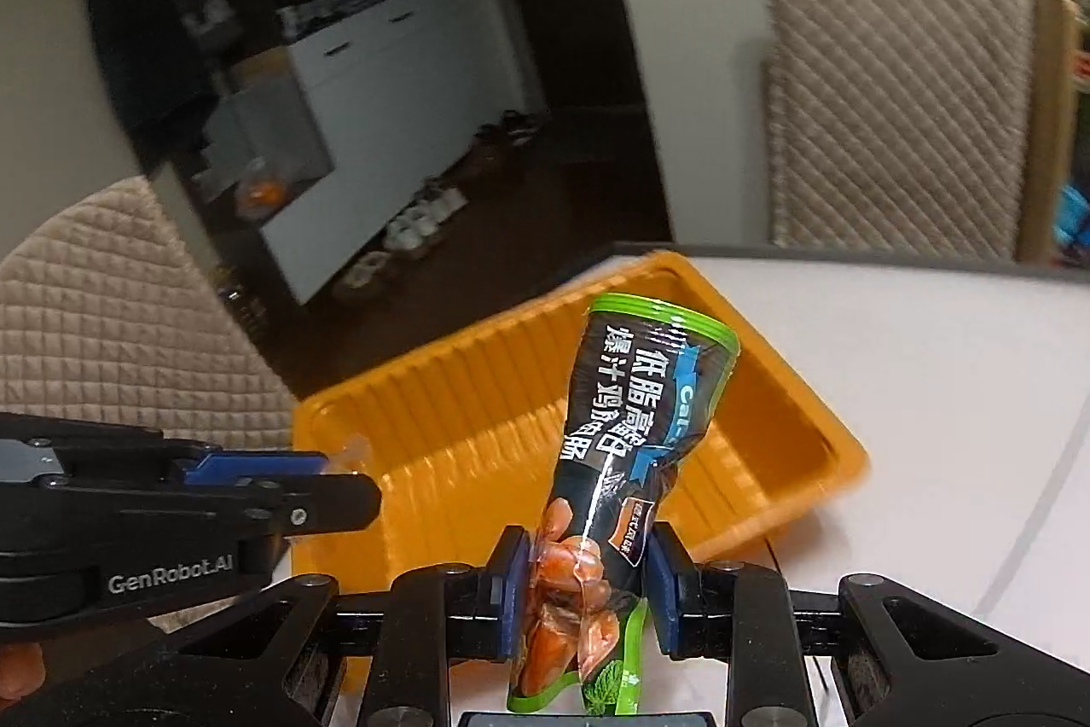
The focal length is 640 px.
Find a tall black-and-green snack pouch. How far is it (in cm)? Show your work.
Position in the image: (652, 367)
Edge pixels: (561, 691), (672, 303)
Size in pixels = √((672 − 561)² + (691 − 303)²) = 404 px
True size ≈ 8.8 cm
Depth = focal length × true size ÷ size in pixels = 640 × 8.8 ÷ 404 = 13.9 cm
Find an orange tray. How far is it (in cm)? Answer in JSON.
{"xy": [461, 421], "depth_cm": 41.2}
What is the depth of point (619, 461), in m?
0.14
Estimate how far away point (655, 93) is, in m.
1.27
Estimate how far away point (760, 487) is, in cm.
33.5
